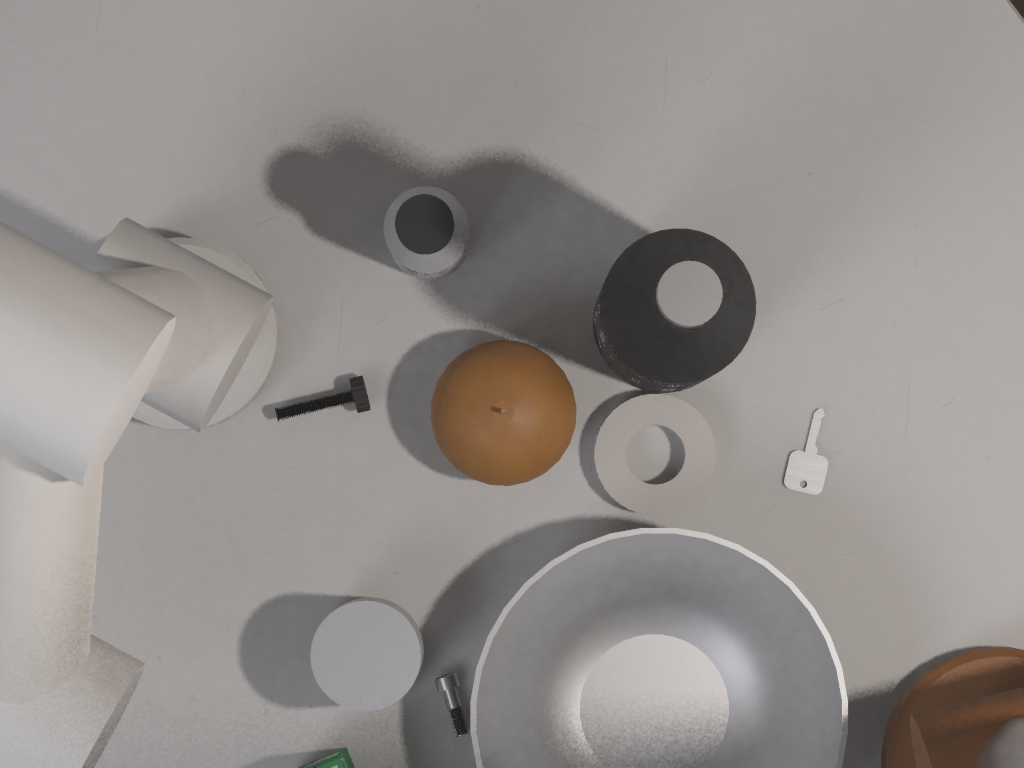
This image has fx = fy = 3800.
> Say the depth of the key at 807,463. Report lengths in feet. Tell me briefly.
Looks like 6.7 feet.
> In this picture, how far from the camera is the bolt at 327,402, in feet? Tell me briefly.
Around 6.7 feet.
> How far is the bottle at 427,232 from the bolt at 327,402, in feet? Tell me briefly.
Around 0.5 feet, point to point.
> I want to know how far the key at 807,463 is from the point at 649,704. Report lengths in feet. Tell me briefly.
Straight line: 0.5 feet.
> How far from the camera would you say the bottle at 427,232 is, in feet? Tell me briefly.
6.3 feet or so.
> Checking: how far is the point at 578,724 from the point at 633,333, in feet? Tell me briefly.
I get 0.9 feet.
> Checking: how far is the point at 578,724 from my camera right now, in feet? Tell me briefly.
The camera is 6.7 feet from the point at 578,724.
